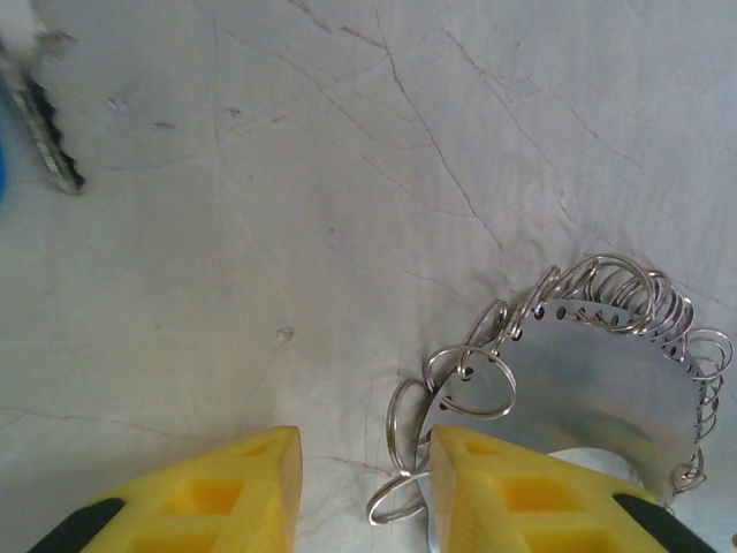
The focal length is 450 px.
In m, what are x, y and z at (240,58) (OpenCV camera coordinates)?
(-0.021, -0.037, 0.076)

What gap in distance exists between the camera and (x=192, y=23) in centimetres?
7.1

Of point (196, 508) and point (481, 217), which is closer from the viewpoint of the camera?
point (196, 508)

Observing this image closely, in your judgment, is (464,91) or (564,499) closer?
(564,499)

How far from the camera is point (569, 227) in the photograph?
0.437ft

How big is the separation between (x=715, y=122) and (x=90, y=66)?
19.4cm

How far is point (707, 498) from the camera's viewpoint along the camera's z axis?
270 mm

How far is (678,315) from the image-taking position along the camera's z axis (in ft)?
0.606

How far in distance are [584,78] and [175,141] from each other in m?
0.106

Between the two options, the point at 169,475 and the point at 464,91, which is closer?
the point at 169,475

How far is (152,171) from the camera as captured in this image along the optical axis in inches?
2.89

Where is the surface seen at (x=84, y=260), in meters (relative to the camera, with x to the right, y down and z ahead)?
(-0.044, -0.003, 0.072)

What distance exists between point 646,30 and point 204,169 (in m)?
0.130

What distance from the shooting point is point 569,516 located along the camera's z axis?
0.059m

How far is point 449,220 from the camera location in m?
0.109

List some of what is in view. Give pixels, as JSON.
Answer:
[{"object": "keyring", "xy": [587, 369]}]

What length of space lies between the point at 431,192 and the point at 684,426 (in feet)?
0.685

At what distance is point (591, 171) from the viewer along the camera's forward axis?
0.131m
